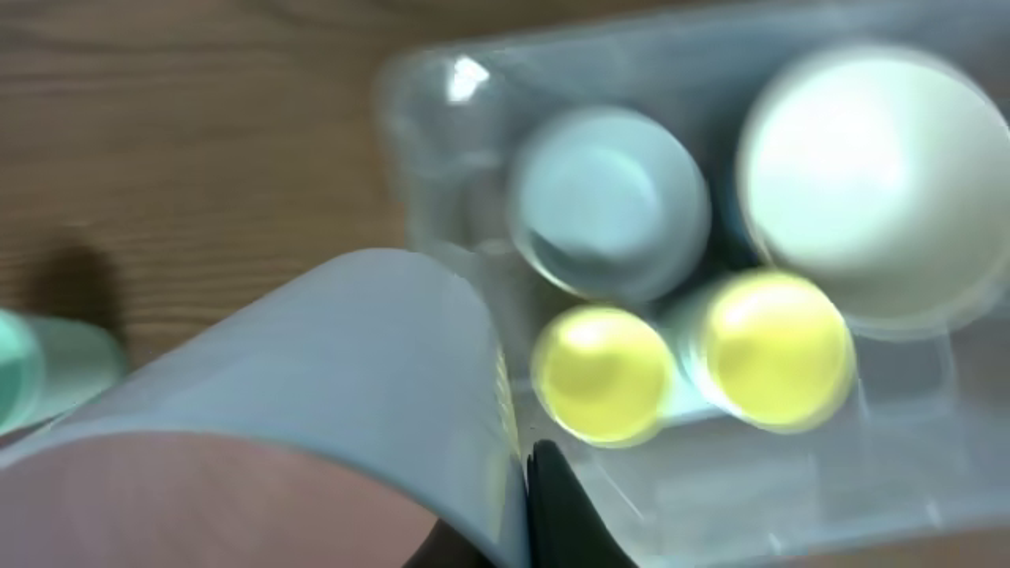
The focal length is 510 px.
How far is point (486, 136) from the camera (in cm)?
39.0
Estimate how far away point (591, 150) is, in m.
0.363
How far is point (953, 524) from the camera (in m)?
0.383
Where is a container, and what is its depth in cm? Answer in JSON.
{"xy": [731, 494], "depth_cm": 38.0}
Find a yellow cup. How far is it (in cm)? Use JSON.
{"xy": [605, 371], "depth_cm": 29.6}
